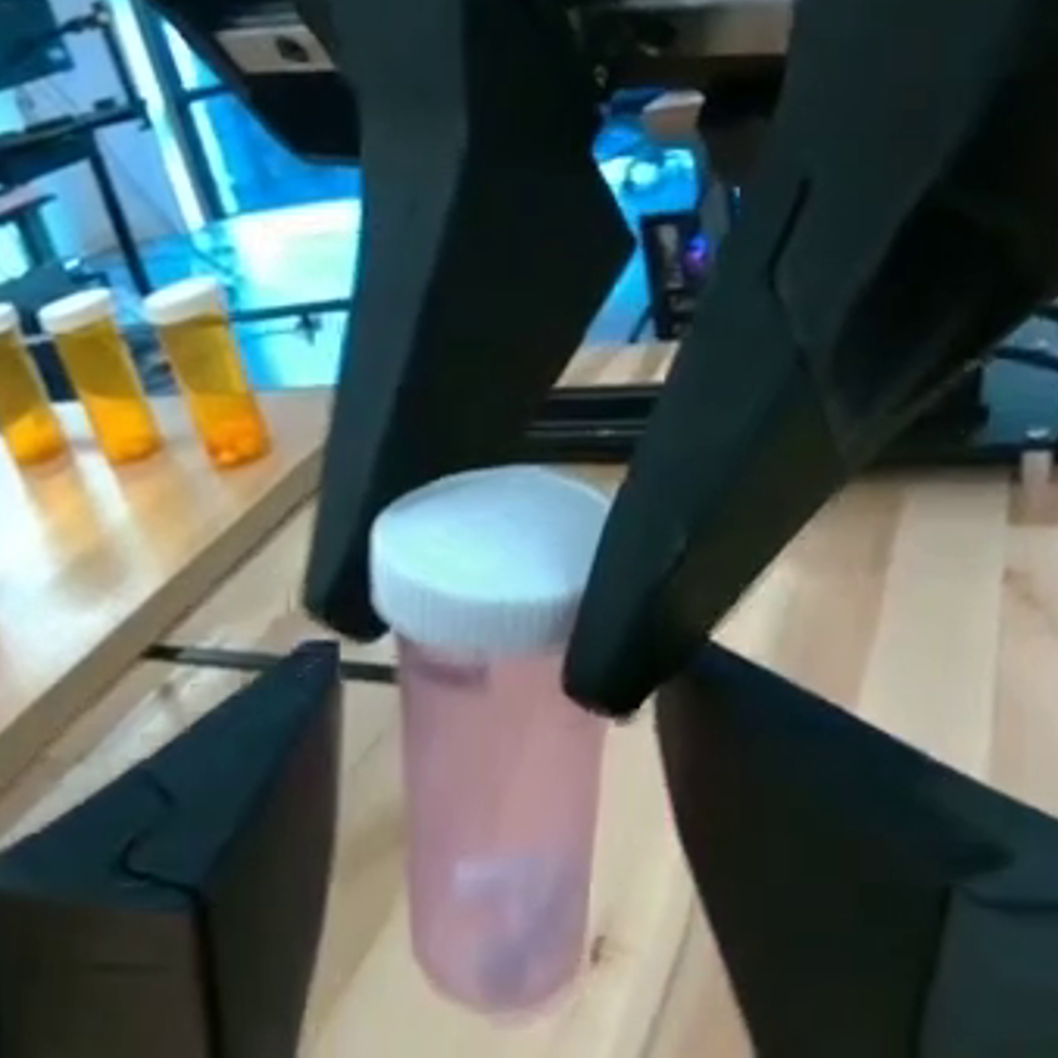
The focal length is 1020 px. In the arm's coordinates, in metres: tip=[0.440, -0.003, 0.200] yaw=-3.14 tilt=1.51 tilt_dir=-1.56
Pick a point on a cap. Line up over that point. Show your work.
Cap: pixel (485, 541)
Where the gripper would land: (494, 682)
Gap right in the picture ≈ 0.002 m
Gap up in the picture ≈ -0.002 m
Picture right, in the arm's axes = (cos(yaw), sin(yaw)) = (cos(-3.14), sin(-3.14)) = (-1.000, -0.002)
Picture up, in the arm's axes = (-sin(yaw), cos(yaw)) = (0.002, -1.000)
Move = gap right · picture right + gap up · picture up = 0.002 · (-1.000, -0.002) + (-0.002) · (0.002, -1.000) = (-0.002, 0.002) m
Goal = tip + move = (0.440, -0.003) + (-0.002, 0.002) = (0.438, -0.001) m
Distance to move = √((-0.002)² + 0.002²) = 0.003 m
Lined up to begin with (within 0.02 m)? 0.003 < 0.02, so yes
